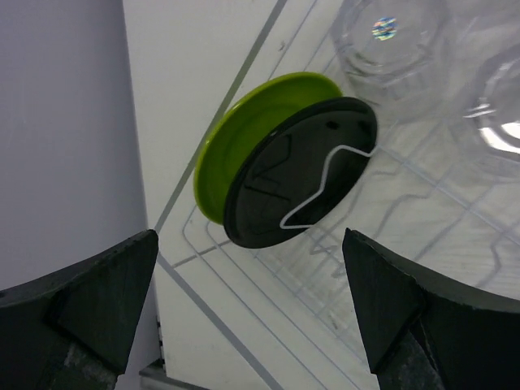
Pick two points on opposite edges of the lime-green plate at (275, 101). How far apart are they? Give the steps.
Physical span ≈ 12.2 cm
Edge pixels: (196, 197), (312, 73)
Span in pixels = sqrt((312 - 196)^2 + (197 - 73)^2) = 170 px
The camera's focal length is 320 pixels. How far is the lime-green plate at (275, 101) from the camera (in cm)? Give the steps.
Depth = focal length * physical span / span in pixels = 320 * 12.2 / 170 = 23.0 cm
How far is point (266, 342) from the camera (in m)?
0.378
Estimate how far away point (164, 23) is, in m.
0.407
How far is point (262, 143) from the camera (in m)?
0.196
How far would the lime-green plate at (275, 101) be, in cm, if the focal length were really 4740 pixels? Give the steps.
Depth = focal length * physical span / span in pixels = 4740 * 12.2 / 170 = 340.2 cm
